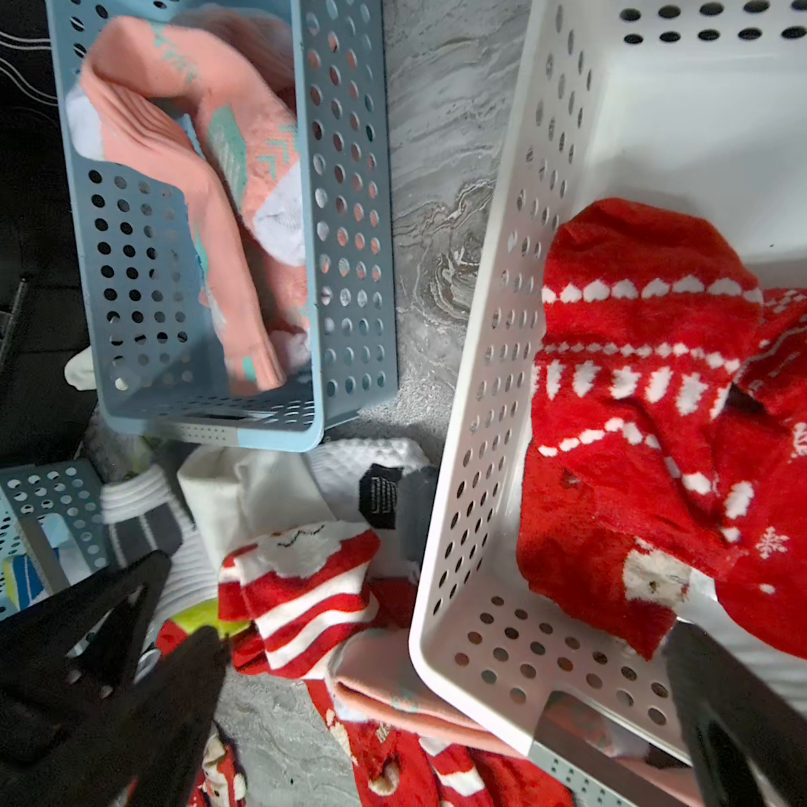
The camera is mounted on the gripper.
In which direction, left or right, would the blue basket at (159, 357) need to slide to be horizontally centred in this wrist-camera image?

right

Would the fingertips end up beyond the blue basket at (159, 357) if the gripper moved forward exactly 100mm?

no

